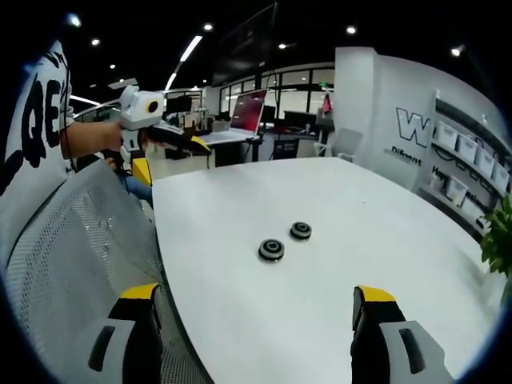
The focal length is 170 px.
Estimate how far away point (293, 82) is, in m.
3.363
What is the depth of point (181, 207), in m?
0.391
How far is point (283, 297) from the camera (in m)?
0.212
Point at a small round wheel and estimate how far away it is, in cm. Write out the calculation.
Position in the image: (270, 251)
Edges: (258, 250), (283, 250)
Size in pixels = 283 - 258 = 25 px
Real size ≈ 4.1 cm
Depth = focal length × real size / size in pixels = 170 × 4.1 / 25 = 27.9 cm
